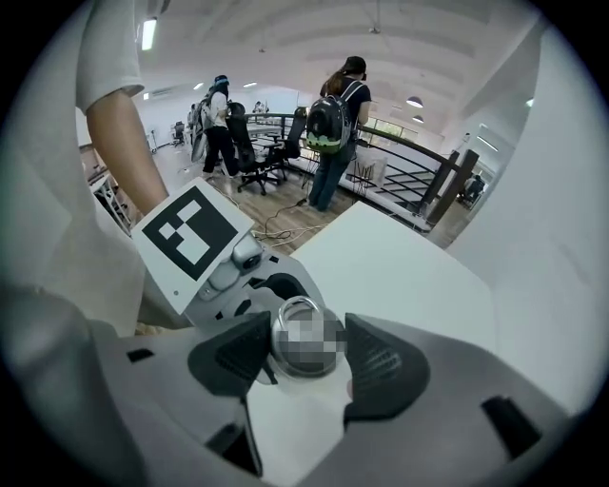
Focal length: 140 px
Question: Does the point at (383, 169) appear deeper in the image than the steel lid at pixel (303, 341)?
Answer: yes

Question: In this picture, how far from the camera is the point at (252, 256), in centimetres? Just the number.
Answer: 11.4

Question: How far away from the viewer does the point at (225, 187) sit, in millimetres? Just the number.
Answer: 2088

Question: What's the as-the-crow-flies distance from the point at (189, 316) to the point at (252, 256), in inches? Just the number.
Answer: 2.9

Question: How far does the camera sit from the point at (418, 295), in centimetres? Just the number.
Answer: 26.5

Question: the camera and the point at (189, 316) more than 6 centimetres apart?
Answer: yes

